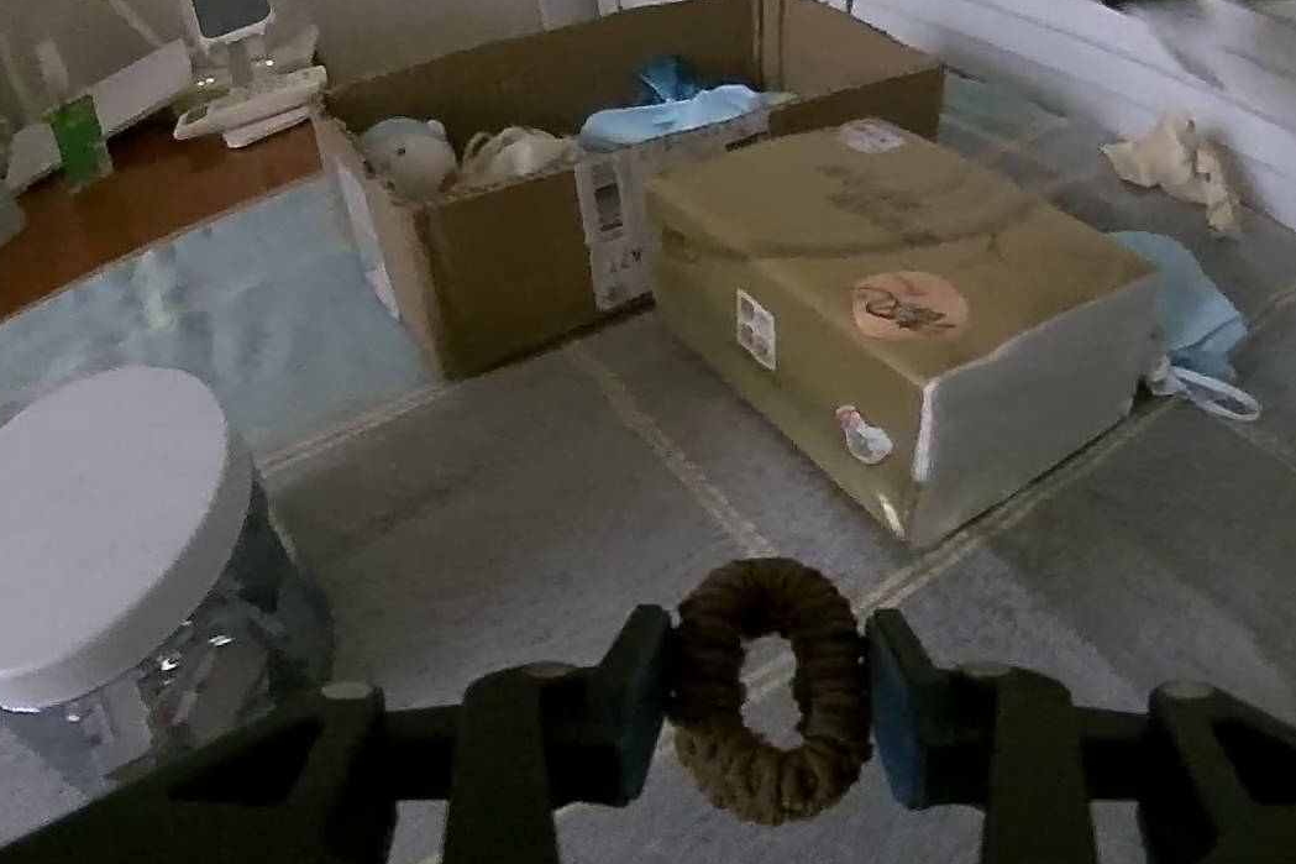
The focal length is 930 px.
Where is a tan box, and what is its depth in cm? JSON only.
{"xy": [942, 335], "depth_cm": 21.7}
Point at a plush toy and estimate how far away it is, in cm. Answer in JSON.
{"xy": [413, 157], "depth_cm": 32.8}
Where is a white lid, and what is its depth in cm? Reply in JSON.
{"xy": [90, 525], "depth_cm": 16.0}
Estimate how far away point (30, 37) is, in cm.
62.2
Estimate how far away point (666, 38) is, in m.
0.409
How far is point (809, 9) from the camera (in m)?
0.403
